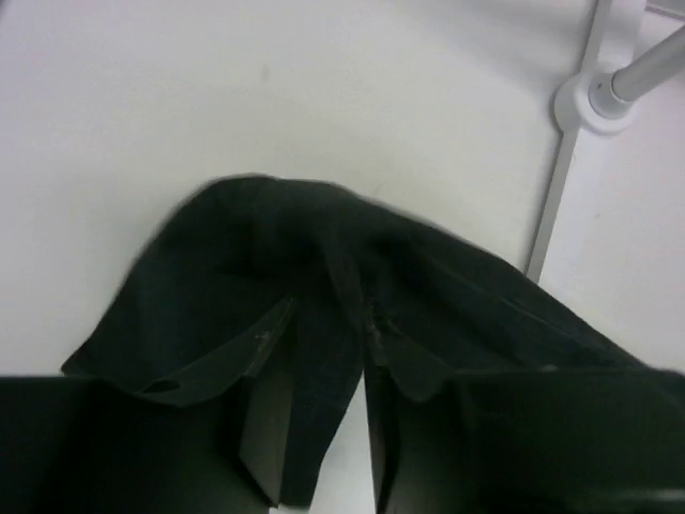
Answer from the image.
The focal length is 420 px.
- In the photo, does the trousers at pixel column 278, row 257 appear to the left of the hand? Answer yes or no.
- Yes.
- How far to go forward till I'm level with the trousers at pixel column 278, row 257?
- Looks like 11.2 cm.
